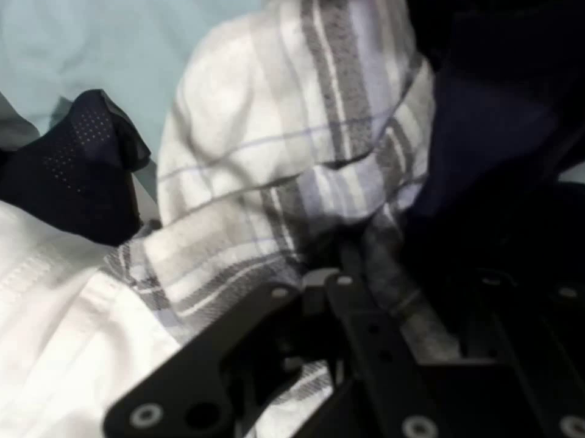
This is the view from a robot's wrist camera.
Input: Compute the norm of the vector from the surface at (x=373, y=353) to the plaid pajama pants at (x=260, y=122).
Output: 8.9cm
Input: Of the surface at (x=49, y=283) and the surface at (x=301, y=238), which lies nearer to the camera?
Output: the surface at (x=301, y=238)
Input: What's the z-distance of the plaid pajama pants at (x=260, y=122) from the camera?
Output: 14.9cm
Input: Can you tell me whether the surface at (x=373, y=353) or the surface at (x=322, y=376) is closer to the camera?
Output: the surface at (x=373, y=353)
